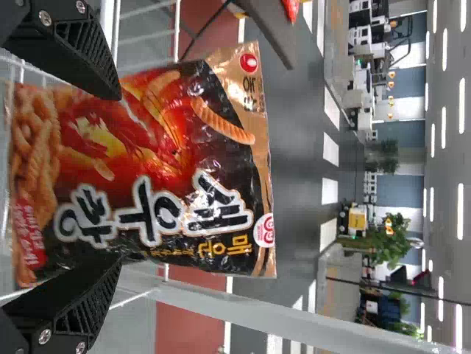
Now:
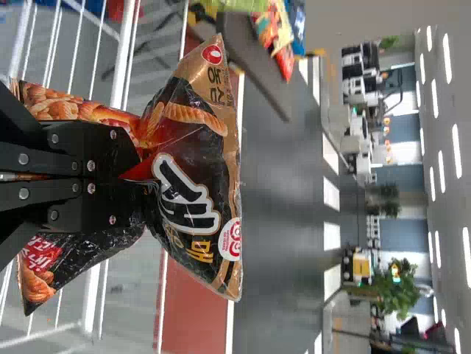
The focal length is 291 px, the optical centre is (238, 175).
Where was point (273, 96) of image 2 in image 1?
[277, 42]
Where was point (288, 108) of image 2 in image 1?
[292, 56]
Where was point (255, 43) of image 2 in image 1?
out of view
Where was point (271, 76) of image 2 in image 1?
[276, 18]
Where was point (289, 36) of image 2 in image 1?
out of view
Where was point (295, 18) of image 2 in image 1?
out of view
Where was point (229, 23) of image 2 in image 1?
out of view
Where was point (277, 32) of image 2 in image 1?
out of view
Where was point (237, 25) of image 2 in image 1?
out of view
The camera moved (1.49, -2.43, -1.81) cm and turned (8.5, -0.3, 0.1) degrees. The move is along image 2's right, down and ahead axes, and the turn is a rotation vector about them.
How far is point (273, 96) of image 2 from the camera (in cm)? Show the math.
Same point in image 1: (277, 42)
Lens distortion: small
With the camera's turn undone = (277, 42) rotated by (-8.5, 0.3, -0.1) degrees = (276, 91)
Disparity in y = 91 − 96 = -5 px, too small to triangulate
Depth ≈ 135.6 cm
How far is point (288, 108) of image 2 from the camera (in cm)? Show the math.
Same point in image 1: (292, 56)
Lens distortion: small
With the camera's turn undone = (292, 56) rotated by (-8.5, 0.3, -0.1) degrees = (291, 104)
Disparity in y = 104 − 108 = -4 px, too small to triangulate
Depth ≈ 153.1 cm
